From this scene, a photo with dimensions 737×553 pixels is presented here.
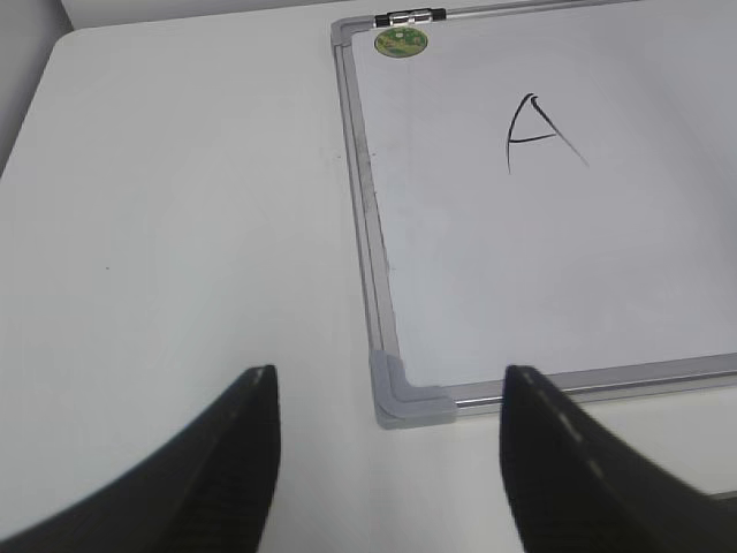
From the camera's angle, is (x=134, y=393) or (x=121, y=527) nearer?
(x=121, y=527)

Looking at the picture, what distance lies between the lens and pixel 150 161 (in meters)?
0.506

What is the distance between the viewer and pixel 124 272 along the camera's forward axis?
0.430 metres

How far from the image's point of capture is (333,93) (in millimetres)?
554

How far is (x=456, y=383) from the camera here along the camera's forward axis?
0.358 metres

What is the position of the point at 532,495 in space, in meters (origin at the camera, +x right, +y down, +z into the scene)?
(0.029, 0.042, 0.100)

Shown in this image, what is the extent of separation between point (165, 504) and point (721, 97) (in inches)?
23.20

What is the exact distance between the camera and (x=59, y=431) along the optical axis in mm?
355

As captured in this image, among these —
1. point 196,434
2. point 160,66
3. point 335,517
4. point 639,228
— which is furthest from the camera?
point 160,66

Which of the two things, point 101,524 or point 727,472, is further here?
point 727,472

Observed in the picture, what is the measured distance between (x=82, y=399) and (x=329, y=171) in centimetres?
25.4

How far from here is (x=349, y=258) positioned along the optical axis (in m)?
0.428

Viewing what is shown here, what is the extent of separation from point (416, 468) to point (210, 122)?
1.209 ft

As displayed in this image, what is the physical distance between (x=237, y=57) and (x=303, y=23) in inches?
3.48

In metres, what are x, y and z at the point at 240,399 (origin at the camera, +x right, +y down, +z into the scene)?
(-0.023, 0.025, 0.102)

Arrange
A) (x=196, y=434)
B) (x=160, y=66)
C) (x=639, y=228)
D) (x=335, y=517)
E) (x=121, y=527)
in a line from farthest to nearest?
(x=160, y=66)
(x=639, y=228)
(x=335, y=517)
(x=196, y=434)
(x=121, y=527)

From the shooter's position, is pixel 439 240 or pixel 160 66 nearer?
pixel 439 240

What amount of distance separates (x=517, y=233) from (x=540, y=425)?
35.0 centimetres

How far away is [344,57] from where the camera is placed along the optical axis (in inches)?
23.05

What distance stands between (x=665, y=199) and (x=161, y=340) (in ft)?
1.280

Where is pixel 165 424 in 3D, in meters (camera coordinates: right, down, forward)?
(-0.127, 0.104, 0.355)

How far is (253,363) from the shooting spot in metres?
0.378

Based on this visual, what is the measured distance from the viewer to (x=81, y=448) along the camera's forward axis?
1.142ft
